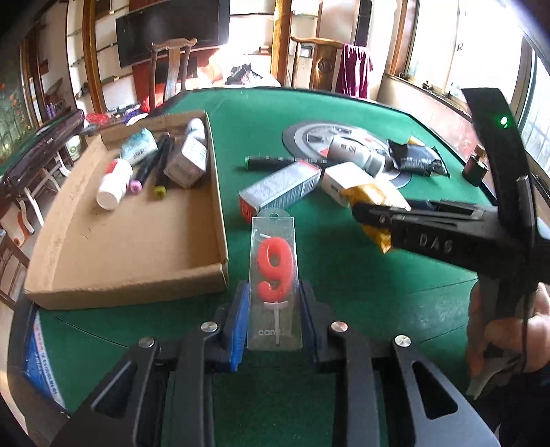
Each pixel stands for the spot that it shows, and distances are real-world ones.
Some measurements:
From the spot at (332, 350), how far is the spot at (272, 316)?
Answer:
1.7 inches
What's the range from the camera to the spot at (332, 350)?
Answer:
2.6 inches
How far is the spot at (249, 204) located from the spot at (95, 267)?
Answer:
6.2 inches
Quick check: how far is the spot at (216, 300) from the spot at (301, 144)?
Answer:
10.3 inches
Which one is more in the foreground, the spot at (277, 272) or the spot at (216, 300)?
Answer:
The spot at (277, 272)
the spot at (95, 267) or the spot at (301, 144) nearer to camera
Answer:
The spot at (95, 267)
